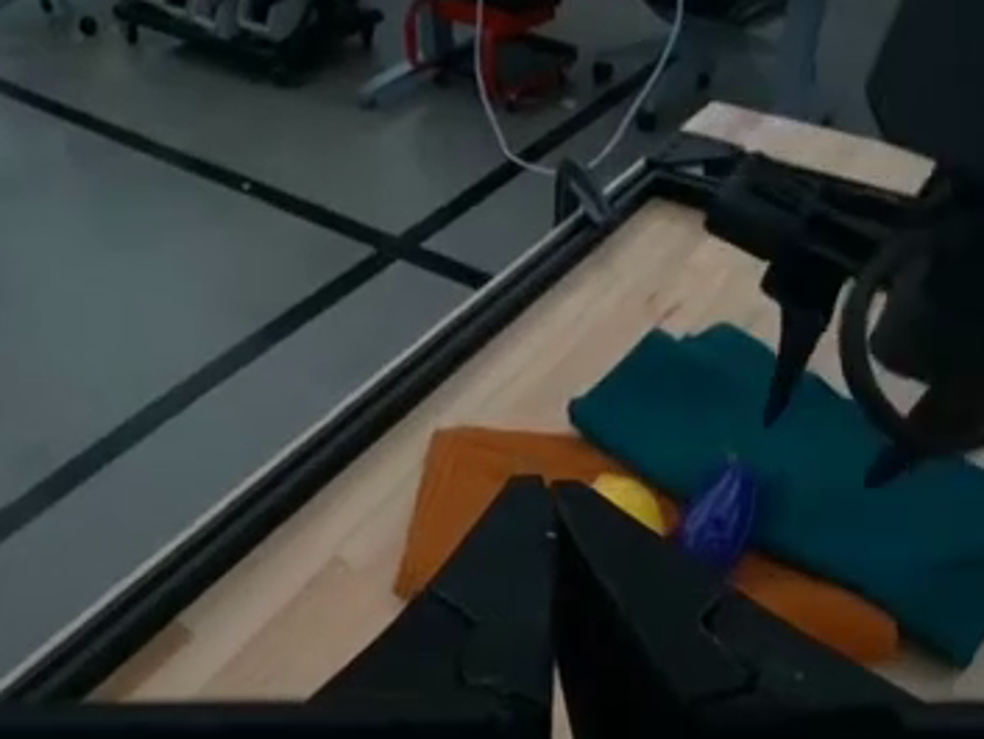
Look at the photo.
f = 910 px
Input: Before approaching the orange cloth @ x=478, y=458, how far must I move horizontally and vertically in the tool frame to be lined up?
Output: left by 0.2 inches and down by 6.3 inches
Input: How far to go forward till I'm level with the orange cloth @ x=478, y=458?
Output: 14.2 inches
